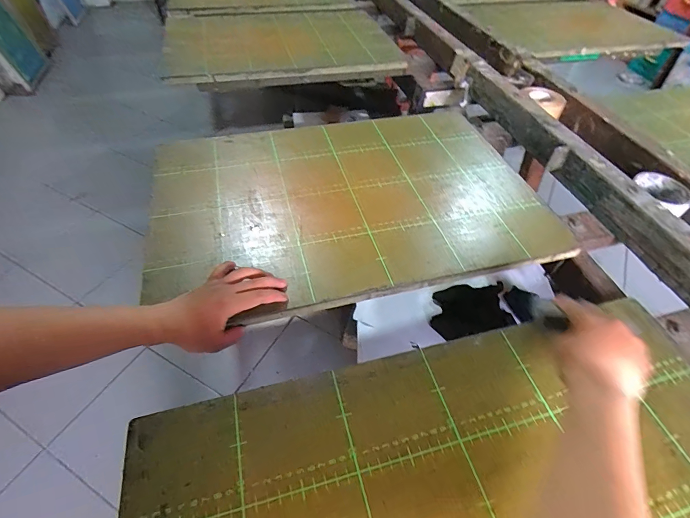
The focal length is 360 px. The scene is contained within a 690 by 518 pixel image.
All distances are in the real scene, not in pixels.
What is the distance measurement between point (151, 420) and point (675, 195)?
31.19 inches

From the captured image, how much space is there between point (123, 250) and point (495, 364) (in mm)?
1889

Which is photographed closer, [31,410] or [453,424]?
[453,424]

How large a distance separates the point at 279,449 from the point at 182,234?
1.045 ft

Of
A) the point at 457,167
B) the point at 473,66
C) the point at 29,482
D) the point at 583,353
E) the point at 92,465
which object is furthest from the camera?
the point at 92,465

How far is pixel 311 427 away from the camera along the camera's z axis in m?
0.349

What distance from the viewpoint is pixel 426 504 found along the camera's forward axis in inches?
12.30

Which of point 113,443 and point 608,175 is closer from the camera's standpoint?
point 608,175

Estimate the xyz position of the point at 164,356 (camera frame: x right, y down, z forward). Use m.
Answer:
(-0.641, 0.348, 1.280)

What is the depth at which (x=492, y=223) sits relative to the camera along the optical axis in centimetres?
54.3

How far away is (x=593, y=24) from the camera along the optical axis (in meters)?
1.272

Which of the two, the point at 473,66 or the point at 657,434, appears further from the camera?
the point at 473,66

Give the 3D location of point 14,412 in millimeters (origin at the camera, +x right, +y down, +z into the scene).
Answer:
(-1017, 473, 1108)

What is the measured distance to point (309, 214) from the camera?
53.8 centimetres

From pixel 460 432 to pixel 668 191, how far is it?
0.545 meters

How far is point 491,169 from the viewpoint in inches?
24.74

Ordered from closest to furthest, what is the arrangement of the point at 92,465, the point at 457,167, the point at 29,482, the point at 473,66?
1. the point at 457,167
2. the point at 473,66
3. the point at 29,482
4. the point at 92,465

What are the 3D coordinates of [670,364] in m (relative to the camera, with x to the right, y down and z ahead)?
(0.364, 0.117, 0.402)

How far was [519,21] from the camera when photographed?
1253 millimetres

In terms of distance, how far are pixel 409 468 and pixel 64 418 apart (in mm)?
1334

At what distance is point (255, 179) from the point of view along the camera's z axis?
1.940 ft

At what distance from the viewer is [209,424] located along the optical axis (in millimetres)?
345

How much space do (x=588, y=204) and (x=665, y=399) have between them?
0.333 meters
